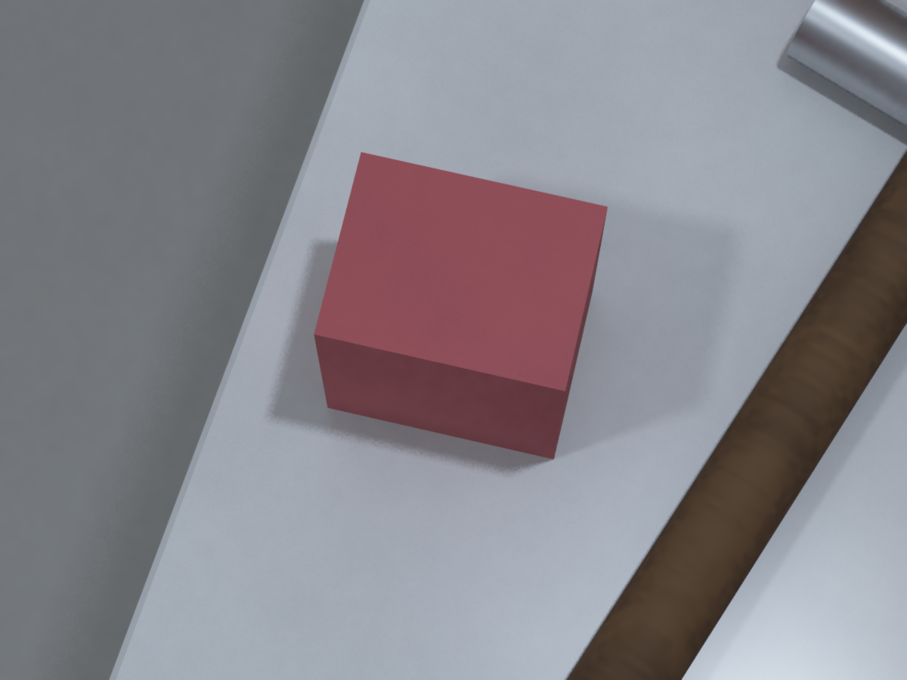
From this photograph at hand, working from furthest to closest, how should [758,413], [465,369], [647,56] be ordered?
[647,56] > [758,413] > [465,369]

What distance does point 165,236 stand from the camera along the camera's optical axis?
61.68 inches

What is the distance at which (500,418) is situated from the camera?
679 mm

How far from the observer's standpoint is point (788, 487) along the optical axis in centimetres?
68.5

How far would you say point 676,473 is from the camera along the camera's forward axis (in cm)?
70.8

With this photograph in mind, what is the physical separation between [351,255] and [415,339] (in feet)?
0.09

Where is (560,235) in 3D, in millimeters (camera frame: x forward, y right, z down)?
(649, 26, -26)

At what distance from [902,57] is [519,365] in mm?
153

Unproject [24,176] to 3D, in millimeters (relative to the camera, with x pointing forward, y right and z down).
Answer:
(1577, -258, -98)

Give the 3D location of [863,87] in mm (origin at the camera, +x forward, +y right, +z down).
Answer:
(719, 113, -69)

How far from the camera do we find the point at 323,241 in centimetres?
72.6

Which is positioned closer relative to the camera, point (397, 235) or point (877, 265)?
point (397, 235)

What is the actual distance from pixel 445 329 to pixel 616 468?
8.8cm

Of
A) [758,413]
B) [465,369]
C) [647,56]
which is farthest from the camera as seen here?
[647,56]

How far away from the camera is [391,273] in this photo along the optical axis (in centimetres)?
64.6

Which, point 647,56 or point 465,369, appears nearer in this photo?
point 465,369

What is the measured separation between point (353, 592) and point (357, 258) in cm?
10.2

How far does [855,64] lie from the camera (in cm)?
71.6

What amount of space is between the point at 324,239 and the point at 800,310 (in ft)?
0.43

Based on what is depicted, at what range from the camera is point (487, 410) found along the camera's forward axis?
26.55 inches

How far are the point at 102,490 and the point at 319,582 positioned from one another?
33.16 inches

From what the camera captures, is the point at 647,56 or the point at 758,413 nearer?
the point at 758,413

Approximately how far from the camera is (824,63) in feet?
2.37
